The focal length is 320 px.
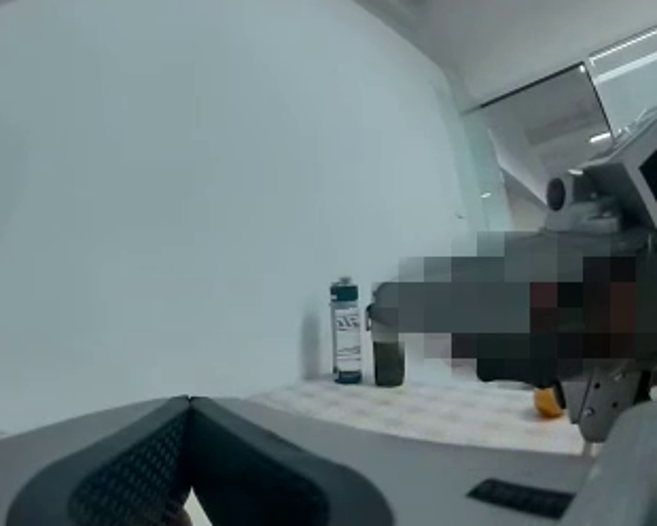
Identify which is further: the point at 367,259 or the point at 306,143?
the point at 367,259

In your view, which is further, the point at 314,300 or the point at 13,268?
the point at 314,300

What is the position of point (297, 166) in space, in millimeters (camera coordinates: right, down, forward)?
(-80, -280, 921)

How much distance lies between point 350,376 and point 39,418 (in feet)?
2.333

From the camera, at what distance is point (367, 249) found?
112.5 cm

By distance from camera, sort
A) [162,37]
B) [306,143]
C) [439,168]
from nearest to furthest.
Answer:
1. [162,37]
2. [306,143]
3. [439,168]

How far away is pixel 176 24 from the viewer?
660 mm

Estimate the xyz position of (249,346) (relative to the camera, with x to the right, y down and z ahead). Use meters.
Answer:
(-0.178, 0.202, 0.742)

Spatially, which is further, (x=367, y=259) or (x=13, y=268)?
(x=367, y=259)

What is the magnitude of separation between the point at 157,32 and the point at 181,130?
0.299 metres

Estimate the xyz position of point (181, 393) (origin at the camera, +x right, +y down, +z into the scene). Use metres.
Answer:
(-0.288, 0.285, 0.603)

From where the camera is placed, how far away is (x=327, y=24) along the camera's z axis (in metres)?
1.191

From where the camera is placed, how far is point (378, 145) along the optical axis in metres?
1.278

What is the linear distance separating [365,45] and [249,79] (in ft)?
2.816

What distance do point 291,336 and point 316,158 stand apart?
54.1 centimetres

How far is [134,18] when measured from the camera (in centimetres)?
56.7

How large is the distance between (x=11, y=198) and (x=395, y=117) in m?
1.481

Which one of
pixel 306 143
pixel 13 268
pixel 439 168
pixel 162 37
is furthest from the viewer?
pixel 439 168

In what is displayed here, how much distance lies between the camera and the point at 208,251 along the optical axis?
2.229 feet

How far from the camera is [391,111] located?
4.652 ft

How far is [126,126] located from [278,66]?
0.580 meters

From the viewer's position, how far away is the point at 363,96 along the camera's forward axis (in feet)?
4.157

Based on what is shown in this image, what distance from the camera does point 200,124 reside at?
68.8cm
